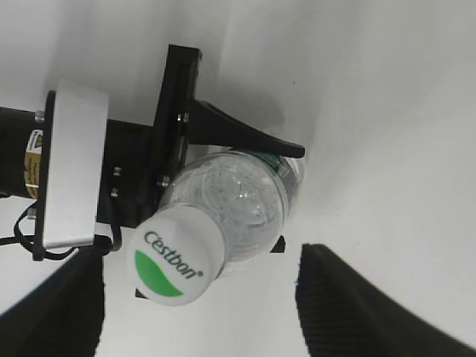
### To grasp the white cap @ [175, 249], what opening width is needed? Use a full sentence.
A grasp on the white cap @ [175, 249] requires a jaw opening of about 38 mm.

